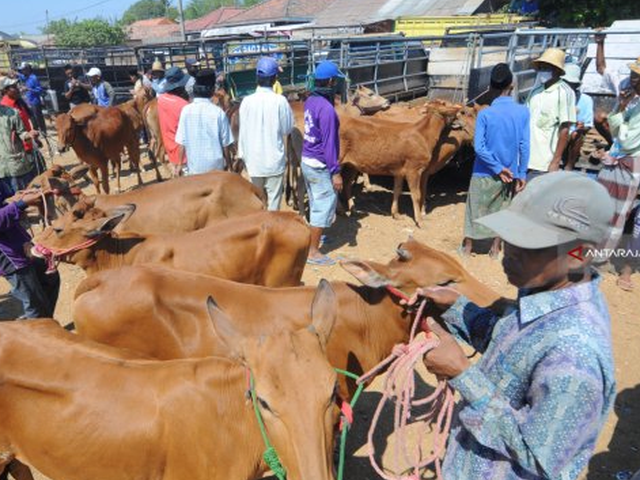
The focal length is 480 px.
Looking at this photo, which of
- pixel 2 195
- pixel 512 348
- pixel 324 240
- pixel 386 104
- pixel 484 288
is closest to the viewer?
pixel 512 348

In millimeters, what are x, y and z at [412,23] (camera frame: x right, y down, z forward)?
(4447, -10604, 24401)

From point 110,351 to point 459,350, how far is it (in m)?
1.92

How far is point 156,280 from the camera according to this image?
3.33 meters

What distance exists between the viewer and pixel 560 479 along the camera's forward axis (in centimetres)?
179

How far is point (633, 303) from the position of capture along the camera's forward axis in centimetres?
592

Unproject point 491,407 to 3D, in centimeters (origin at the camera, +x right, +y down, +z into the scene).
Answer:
(59, 58, 171)

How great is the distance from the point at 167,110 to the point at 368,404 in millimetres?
6118

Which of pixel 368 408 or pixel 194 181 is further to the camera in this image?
pixel 194 181

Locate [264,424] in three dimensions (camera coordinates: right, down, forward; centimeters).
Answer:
(-26, 83, 212)

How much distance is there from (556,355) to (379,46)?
11618 millimetres

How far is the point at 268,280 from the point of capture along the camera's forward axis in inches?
185

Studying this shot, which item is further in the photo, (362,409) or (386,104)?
(386,104)

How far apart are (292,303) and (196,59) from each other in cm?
1533

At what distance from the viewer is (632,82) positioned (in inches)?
212

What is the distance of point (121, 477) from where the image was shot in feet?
8.06

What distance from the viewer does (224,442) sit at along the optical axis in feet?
7.95

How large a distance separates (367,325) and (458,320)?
95 centimetres

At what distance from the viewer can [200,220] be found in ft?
18.8

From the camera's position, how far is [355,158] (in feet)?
27.1

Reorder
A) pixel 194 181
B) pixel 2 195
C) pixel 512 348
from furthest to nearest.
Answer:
pixel 194 181 → pixel 2 195 → pixel 512 348

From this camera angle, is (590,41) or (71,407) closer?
(71,407)

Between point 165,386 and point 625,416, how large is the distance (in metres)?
3.85
